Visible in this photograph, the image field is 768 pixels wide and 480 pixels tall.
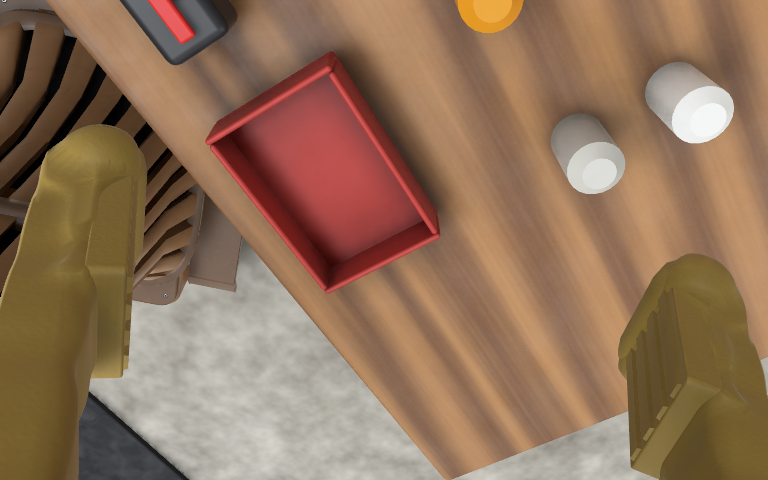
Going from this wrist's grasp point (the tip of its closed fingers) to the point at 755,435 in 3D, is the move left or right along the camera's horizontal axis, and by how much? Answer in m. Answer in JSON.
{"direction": "right", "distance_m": 0.051}

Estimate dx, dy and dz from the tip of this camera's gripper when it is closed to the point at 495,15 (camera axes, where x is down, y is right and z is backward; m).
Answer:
(-0.110, 0.050, -0.184)

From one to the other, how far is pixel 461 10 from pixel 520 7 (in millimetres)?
29

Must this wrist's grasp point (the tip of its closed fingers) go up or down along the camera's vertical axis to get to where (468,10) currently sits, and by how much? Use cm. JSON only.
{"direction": "up", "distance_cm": 11.3}

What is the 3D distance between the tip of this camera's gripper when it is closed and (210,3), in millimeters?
249

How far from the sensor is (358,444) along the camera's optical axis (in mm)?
1628

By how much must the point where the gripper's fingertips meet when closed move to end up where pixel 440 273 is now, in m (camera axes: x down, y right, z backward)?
(0.021, 0.035, -0.322)

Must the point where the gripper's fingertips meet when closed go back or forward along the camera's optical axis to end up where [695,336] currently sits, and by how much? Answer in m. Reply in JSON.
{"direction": "back", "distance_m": 0.022}

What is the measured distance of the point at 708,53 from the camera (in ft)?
1.242

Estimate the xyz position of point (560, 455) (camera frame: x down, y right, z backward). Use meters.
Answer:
(0.534, 0.437, -1.646)

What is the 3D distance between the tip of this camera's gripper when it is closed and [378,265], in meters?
0.282

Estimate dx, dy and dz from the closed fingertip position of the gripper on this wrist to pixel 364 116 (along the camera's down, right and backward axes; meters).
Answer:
(-0.071, -0.014, -0.234)

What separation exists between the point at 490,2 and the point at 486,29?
0.048ft

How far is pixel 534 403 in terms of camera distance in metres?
0.522

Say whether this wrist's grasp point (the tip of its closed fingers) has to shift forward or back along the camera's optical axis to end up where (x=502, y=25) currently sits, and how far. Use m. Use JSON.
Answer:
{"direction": "forward", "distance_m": 0.190}

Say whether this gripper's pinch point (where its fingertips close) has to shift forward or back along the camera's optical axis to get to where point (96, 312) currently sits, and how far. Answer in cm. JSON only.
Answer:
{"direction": "back", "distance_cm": 4.1}

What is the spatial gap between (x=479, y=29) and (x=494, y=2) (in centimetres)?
1.6

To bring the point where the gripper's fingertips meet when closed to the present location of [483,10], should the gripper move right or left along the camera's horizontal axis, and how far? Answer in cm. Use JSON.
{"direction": "right", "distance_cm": 4.4}

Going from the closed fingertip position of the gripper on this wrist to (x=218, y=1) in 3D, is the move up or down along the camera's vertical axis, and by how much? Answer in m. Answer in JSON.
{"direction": "up", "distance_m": 0.125}

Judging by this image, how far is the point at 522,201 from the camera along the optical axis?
42.8cm
